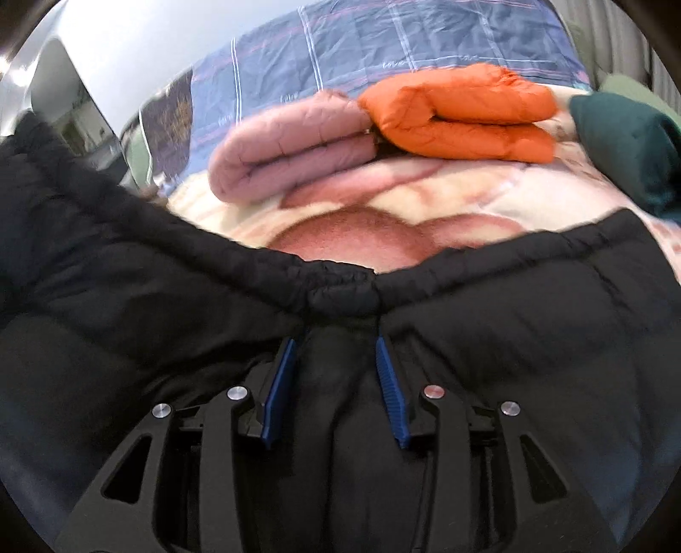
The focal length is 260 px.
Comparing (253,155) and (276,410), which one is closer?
(276,410)

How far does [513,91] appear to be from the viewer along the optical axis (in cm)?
15.9

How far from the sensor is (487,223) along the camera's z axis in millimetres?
155

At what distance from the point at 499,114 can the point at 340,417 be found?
275 mm

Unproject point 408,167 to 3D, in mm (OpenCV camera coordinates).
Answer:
(70, -103, 227)

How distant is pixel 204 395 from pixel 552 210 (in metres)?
0.24

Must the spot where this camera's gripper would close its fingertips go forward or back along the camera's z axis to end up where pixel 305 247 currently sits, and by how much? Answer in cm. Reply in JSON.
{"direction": "forward", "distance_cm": 7.8}

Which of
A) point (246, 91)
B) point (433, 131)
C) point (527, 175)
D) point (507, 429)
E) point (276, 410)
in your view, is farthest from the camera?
point (246, 91)

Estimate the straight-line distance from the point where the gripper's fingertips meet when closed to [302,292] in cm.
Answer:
3.3

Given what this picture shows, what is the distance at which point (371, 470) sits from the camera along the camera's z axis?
65mm

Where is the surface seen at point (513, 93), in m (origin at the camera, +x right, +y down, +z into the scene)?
(0.172, -0.176, 0.160)

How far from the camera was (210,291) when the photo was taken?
0.11 metres

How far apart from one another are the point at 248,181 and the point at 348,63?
2.164 feet

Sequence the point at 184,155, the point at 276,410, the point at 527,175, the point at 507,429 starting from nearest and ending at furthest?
the point at 507,429 → the point at 276,410 → the point at 527,175 → the point at 184,155

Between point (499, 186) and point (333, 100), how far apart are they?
197 millimetres

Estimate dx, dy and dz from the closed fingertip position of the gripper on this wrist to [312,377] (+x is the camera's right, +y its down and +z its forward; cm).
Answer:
(-1.1, 0.6, -2.7)

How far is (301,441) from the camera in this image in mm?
76

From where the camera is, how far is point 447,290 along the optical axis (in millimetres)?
112

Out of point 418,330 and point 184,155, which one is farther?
point 184,155

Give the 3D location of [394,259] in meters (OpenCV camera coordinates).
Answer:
(0.039, -0.010, 0.167)

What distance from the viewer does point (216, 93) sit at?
72.7 centimetres

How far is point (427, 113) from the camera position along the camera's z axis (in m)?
0.20

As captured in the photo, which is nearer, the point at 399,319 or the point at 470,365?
the point at 470,365

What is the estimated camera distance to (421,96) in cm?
18.5

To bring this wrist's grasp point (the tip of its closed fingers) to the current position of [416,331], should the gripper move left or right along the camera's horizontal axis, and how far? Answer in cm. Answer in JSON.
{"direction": "right", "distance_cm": 3.4}

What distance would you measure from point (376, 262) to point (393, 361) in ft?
0.29

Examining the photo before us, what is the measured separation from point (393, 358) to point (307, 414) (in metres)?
0.04
